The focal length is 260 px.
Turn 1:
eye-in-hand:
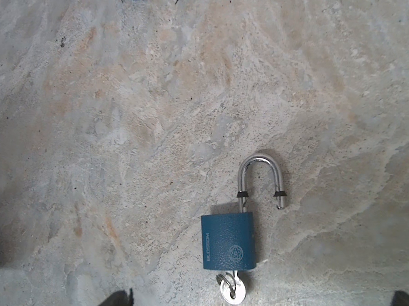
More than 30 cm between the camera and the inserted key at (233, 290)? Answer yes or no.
no
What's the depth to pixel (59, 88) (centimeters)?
31.5
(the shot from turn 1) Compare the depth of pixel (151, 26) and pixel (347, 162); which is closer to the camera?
pixel (347, 162)
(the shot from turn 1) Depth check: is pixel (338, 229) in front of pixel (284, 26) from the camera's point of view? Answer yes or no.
yes
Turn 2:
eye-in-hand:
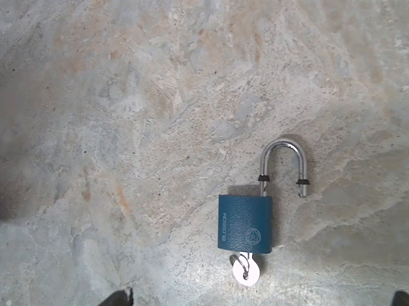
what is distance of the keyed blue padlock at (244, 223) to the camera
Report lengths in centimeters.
17.2
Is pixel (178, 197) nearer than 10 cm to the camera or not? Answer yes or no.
no
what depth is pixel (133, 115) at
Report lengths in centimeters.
24.7
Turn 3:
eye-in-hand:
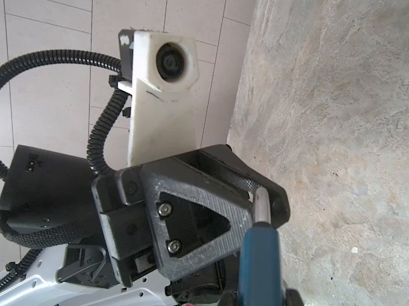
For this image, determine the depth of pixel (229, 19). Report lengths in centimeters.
61.1
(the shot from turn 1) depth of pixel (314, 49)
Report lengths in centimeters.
17.1
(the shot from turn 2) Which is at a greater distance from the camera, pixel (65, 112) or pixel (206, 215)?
pixel (65, 112)
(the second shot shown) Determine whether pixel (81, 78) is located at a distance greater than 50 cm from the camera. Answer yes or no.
no
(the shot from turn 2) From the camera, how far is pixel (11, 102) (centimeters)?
34.0
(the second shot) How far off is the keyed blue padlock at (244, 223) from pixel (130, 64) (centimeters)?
16.9
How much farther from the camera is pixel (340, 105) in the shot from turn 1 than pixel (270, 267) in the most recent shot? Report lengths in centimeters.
7.3
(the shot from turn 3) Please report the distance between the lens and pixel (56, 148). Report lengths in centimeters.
63.9
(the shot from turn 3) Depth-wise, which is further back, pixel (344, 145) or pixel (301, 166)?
pixel (301, 166)
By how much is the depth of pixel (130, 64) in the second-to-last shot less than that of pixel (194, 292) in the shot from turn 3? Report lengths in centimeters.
14.3
